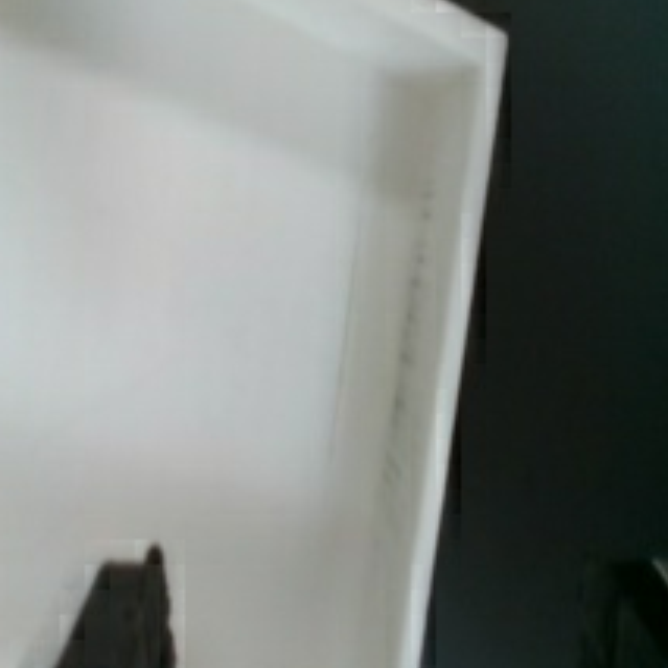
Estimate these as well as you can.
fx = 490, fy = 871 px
Operator: Between the point at 603,26 and the point at 635,167, how far is it?
(A) 1.1 inches
(B) 0.8 inches
(C) 1.6 inches
Robot: C
Operator: From where this photo was taken, how far away is the point at 650,108?
(A) 18.4 inches
(B) 9.2 inches
(C) 2.3 inches
(D) 4.6 inches
Robot: B
Operator: What's the range from the camera to the point at 456,644?
(A) 16.3 inches
(B) 9.2 inches
Robot: B
Operator: how far apart the point at 199,23 and the point at 456,644
(A) 10.4 inches
(B) 5.2 inches
(C) 14.6 inches
(D) 7.3 inches
Robot: D
Operator: Depth of the point at 616,283 minus depth of the point at 199,23?
(A) 6.6 inches
(B) 4.3 inches
(C) 2.8 inches
Robot: C
